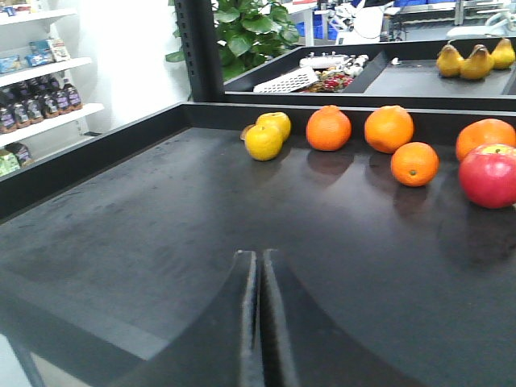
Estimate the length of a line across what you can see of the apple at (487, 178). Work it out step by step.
Physical span ~ 9.5 cm
Endpoints: (487, 144), (487, 207)
Span in pixels = 207 - 144 = 63 px
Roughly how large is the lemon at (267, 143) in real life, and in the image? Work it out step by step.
Physical span ~ 8.4 cm
Endpoints: (244, 143), (282, 143)
Span in pixels = 282 - 244 = 38 px
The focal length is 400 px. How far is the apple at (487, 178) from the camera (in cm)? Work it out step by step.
Depth = focal length * physical span / span in pixels = 400 * 9.5 / 63 = 60.3 cm
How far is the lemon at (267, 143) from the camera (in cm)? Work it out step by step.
Depth = focal length * physical span / span in pixels = 400 * 8.4 / 38 = 88.4 cm
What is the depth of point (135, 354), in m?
0.355
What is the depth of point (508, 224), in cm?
56.8
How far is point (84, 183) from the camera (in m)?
0.889
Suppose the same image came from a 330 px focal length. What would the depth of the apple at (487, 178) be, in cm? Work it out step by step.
Depth = focal length * physical span / span in pixels = 330 * 9.5 / 63 = 49.8 cm
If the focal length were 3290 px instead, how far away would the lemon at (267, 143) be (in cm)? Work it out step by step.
Depth = focal length * physical span / span in pixels = 3290 * 8.4 / 38 = 727.3 cm
